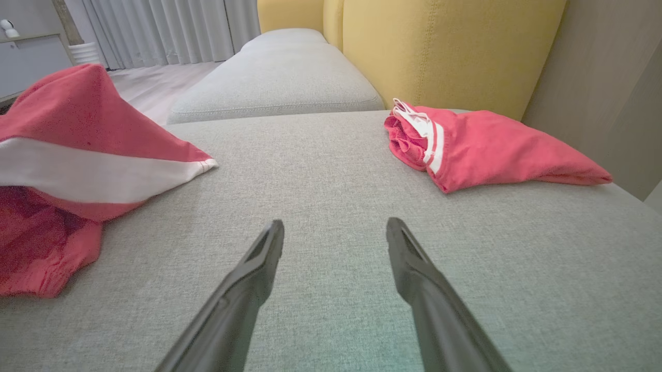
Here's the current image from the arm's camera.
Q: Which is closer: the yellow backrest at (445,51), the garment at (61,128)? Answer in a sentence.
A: Of the yellow backrest at (445,51) and the garment at (61,128), nearest the camera position is the garment.
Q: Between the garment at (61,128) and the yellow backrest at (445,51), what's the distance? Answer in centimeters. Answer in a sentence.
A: The segment joining the garment at (61,128) and the yellow backrest at (445,51) has a length of 59.3 cm.
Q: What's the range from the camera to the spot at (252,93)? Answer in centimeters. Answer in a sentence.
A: The spot at (252,93) lies at roughly 62.4 cm from the camera.
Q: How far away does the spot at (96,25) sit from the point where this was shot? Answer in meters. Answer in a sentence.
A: Relative to the camera, the spot at (96,25) sits at a depth of 2.933 m.
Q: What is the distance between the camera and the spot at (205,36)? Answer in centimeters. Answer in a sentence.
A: The spot at (205,36) sits 318.7 cm from the camera.
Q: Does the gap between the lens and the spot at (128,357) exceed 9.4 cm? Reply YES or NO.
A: YES.
